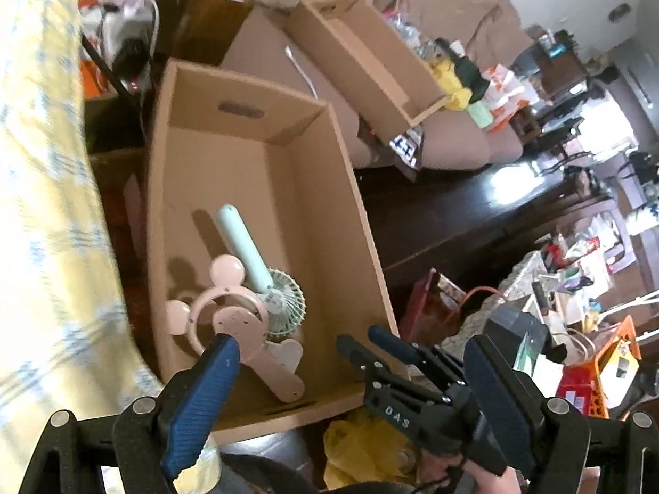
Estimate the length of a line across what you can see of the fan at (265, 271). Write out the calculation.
Real span ≈ 15.6 cm
Endpoints: (234, 206), (293, 330)
Apparent span = √((293 − 234)² + (330 − 206)²) = 137 px
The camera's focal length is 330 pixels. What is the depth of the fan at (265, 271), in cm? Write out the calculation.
Distance = focal length × real span ÷ apparent span = 330 × 15.6 ÷ 137 = 37.6 cm
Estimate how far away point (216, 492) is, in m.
0.148
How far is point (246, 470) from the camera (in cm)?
33.5
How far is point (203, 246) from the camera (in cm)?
36.1
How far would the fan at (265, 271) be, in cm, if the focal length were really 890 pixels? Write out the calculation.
Distance = focal length × real span ÷ apparent span = 890 × 15.6 ÷ 137 = 101.3 cm
